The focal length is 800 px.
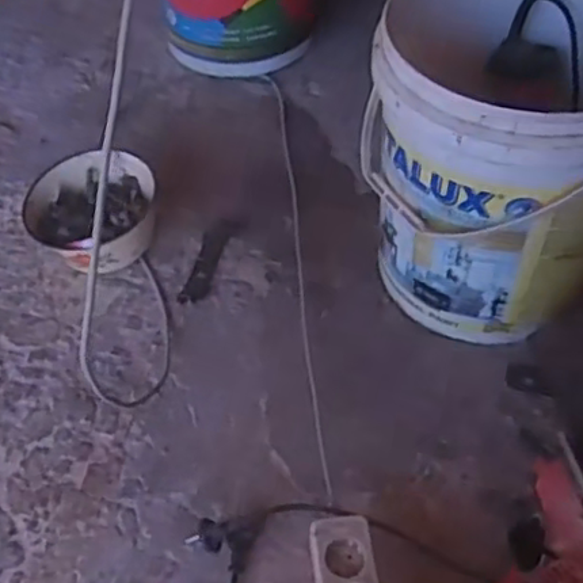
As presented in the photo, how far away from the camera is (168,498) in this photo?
2.906ft

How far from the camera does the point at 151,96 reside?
138.9 cm

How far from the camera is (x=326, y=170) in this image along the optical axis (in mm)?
1213

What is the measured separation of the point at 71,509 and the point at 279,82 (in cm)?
80.7

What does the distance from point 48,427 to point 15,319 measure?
0.608ft

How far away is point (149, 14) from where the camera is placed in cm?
147.5

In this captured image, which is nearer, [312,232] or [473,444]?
[473,444]

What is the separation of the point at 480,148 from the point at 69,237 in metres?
0.544

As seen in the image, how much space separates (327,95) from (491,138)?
645 mm

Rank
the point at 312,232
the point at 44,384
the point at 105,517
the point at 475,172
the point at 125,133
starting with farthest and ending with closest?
the point at 125,133 > the point at 312,232 > the point at 44,384 > the point at 105,517 > the point at 475,172

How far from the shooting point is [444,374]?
973 mm

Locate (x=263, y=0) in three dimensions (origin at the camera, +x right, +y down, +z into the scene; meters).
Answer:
(-0.044, -0.461, 1.261)

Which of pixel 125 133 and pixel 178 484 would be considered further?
pixel 125 133

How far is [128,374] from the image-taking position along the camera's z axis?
1007 mm

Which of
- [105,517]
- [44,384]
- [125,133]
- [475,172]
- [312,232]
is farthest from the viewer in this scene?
[125,133]

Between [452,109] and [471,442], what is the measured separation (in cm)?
37.9

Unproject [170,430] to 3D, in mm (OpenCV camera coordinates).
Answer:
(-143, 163, 939)

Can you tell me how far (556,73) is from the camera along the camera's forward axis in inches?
36.95

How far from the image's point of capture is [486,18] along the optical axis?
92.9cm

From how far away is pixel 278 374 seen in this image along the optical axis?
971 mm

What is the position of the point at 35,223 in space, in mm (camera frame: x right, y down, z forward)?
(-349, -94, 1082)

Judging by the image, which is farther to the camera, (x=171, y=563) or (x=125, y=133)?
(x=125, y=133)

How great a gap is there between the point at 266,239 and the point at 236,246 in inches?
1.67
